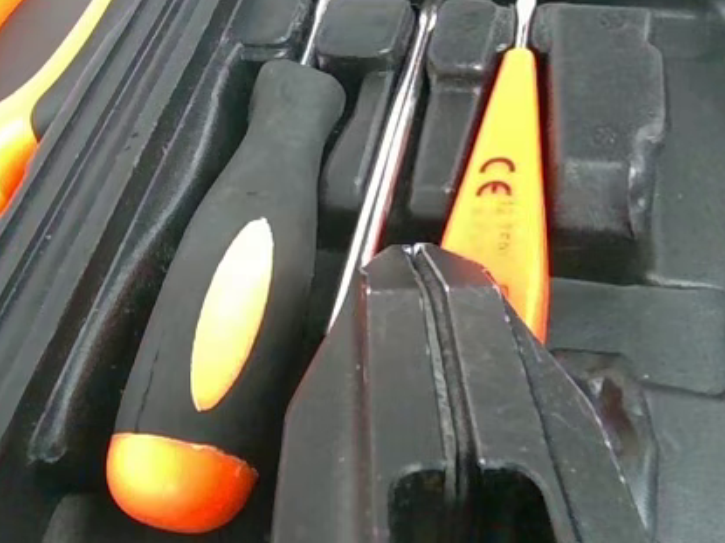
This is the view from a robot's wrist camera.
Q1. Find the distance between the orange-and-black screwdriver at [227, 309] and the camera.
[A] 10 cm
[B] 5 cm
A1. [A]

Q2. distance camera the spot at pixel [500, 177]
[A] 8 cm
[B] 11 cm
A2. [B]

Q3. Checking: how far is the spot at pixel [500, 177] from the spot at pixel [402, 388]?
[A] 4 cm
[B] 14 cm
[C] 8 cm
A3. [A]

